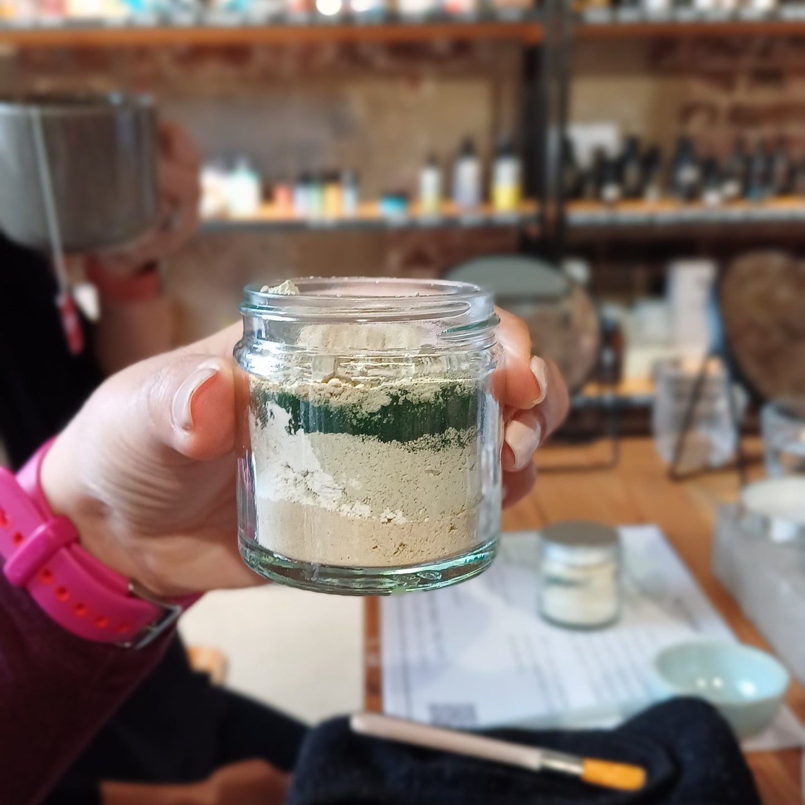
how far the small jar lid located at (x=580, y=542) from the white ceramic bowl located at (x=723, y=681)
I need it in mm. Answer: About 136 millimetres
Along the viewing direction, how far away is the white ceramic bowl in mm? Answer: About 814 millimetres
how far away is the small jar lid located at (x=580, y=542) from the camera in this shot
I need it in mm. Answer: About 886 millimetres
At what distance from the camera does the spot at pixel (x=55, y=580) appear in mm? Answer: About 635 millimetres
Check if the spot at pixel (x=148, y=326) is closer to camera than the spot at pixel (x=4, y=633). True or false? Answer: False
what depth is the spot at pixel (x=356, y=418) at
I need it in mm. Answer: About 518 millimetres
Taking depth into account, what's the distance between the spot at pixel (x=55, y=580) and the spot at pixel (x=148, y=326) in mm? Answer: About 426 millimetres
